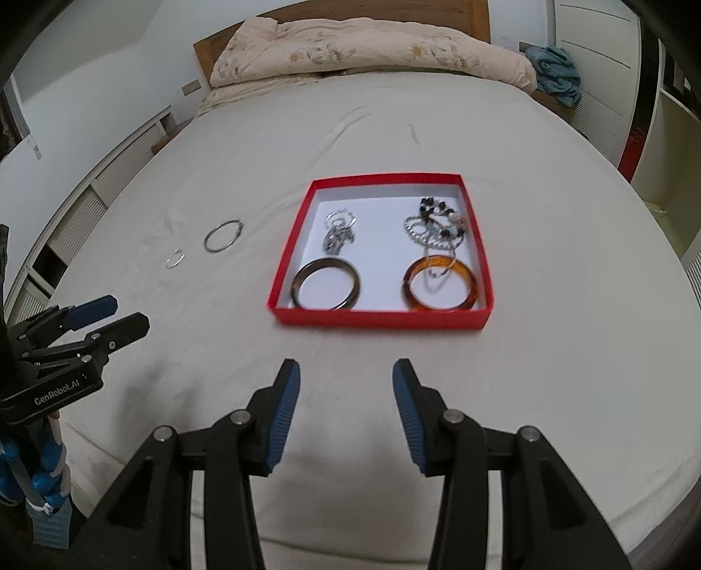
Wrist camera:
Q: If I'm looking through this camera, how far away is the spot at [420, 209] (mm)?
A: approx. 316 millimetres
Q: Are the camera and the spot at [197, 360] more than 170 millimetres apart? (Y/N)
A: Y
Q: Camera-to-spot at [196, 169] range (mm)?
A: approx. 569 millimetres
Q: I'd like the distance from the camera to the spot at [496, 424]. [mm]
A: approx. 178 millimetres
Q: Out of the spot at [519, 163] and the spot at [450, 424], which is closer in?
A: the spot at [450, 424]
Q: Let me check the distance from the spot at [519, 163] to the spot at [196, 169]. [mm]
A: approx. 741 millimetres
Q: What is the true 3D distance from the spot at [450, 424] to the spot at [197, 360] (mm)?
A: approx. 271 millimetres
